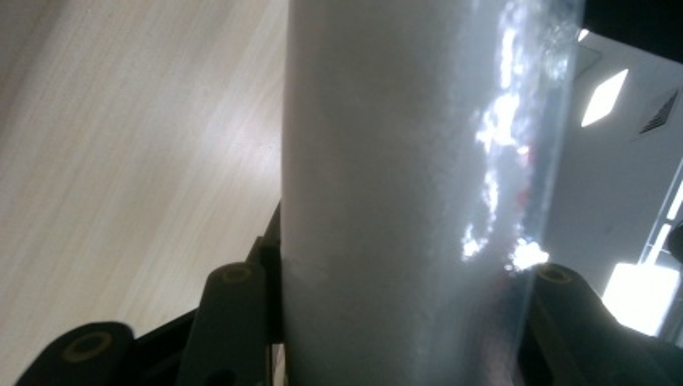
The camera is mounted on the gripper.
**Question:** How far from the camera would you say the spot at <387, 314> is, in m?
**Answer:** I'd estimate 0.060 m.

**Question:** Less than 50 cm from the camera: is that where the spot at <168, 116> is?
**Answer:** Yes

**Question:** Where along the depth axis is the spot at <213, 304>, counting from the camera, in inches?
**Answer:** Roughly 2.6 in.

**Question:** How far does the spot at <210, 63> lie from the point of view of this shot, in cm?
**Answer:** I'd say 22.0 cm.

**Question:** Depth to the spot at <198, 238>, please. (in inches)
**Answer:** Close to 11.9 in.

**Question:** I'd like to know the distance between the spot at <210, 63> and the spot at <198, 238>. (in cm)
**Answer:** 15.2 cm or so.

